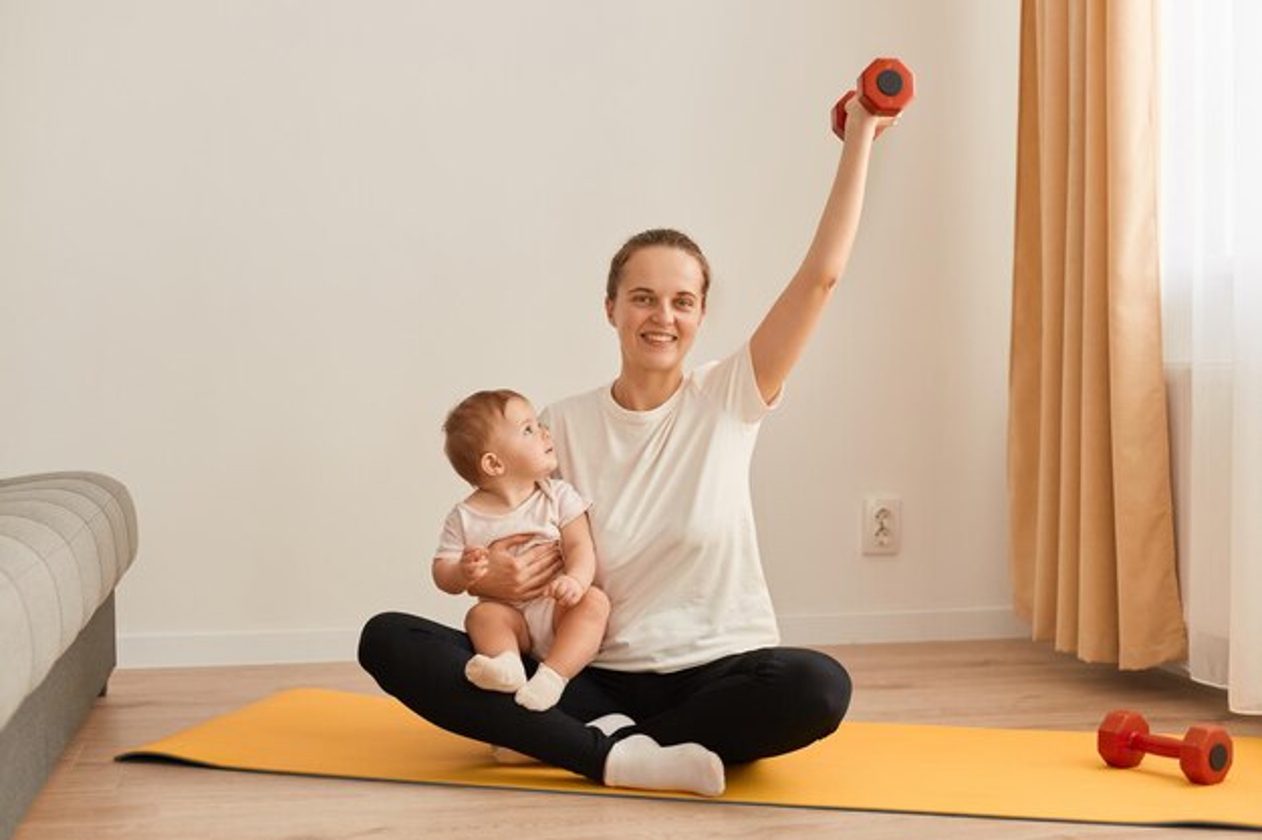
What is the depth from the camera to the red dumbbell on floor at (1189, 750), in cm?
227.5
